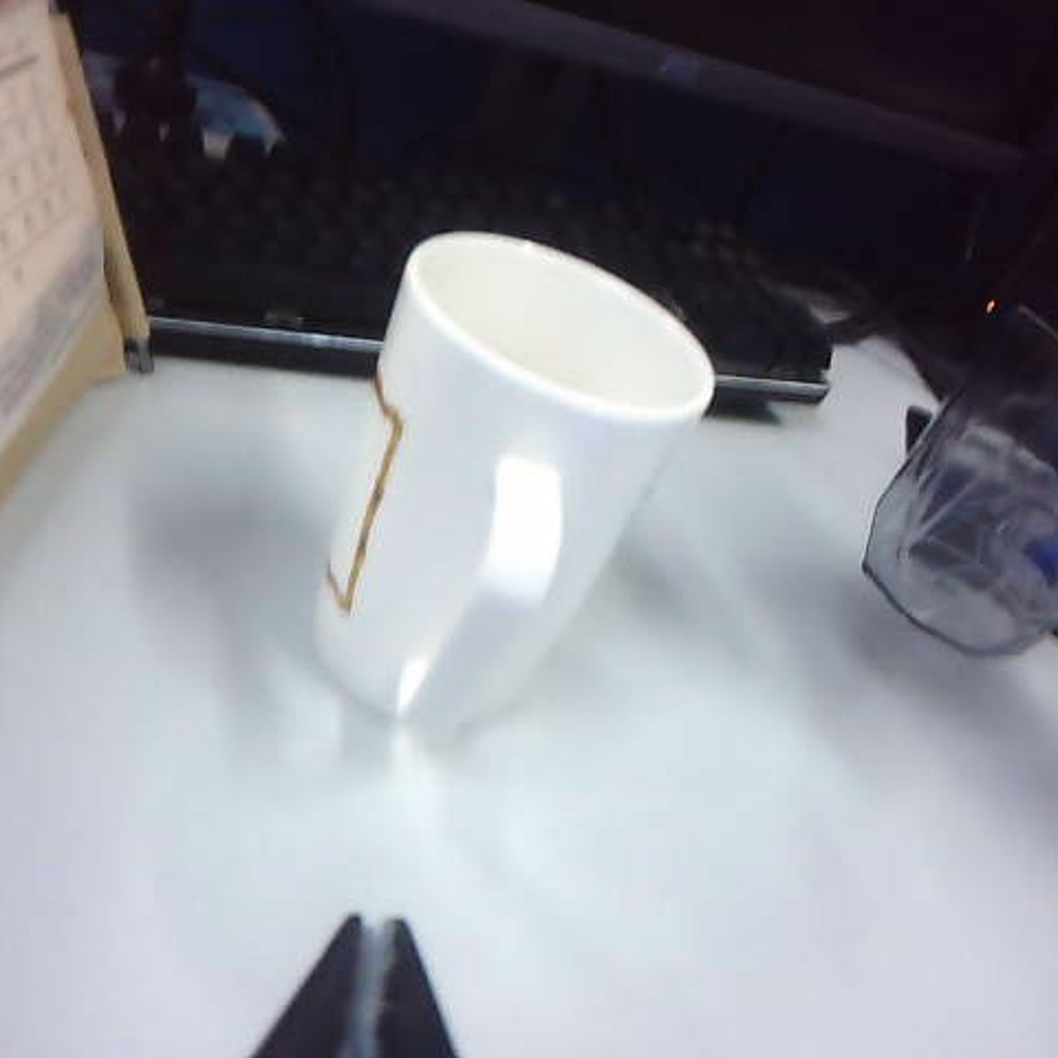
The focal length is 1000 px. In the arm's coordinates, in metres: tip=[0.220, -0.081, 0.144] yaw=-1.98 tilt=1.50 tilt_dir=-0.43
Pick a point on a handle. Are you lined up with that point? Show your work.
Handle: pixel (441, 682)
Going straight down, the gripper lands: below the image
Gap right in the image ~ 0.023 m
Gap up in the image ~ 0.125 m
Image right, in the arm's axes = (cos(yaw), sin(yaw)) = (cos(-1.98), sin(-1.98)) = (-0.398, -0.917)
Image up, in the arm's axes = (-sin(yaw), cos(yaw)) = (0.917, -0.398)
Move = gap right * image right + gap up * image up = 0.023 * (-0.398, -0.917) + 0.125 * (0.917, -0.398) = (0.105, -0.071) m
Target = tip + move = (0.220, -0.081) + (0.105, -0.071) = (0.325, -0.152) m
Length of the move = sqrt(0.105**2 + (-0.071)**2) = 0.127 m
Lined up (within 0.02 m)? 0.127 >= 0.02, so no
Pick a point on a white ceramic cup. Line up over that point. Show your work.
White ceramic cup: pixel (538, 386)
Going straight down, the gripper lands: below the image
Gap right in the image ~ 0.024 m
Gap up in the image ~ 0.141 m
Image right, in the arm's axes = (cos(yaw), sin(yaw)) = (cos(-1.98), sin(-1.98)) = (-0.398, -0.917)
Image up, in the arm's axes = (-sin(yaw), cos(yaw)) = (0.917, -0.398)
Move = gap right * image right + gap up * image up = 0.024 * (-0.398, -0.917) + 0.141 * (0.917, -0.398) = (0.120, -0.078) m
Target = tip + move = (0.220, -0.081) + (0.120, -0.078) = (0.340, -0.159) m
Length of the move = sqrt(0.120**2 + (-0.078)**2) = 0.143 m
Already lined up (within 0.02 m)? 0.143 >= 0.02, so no
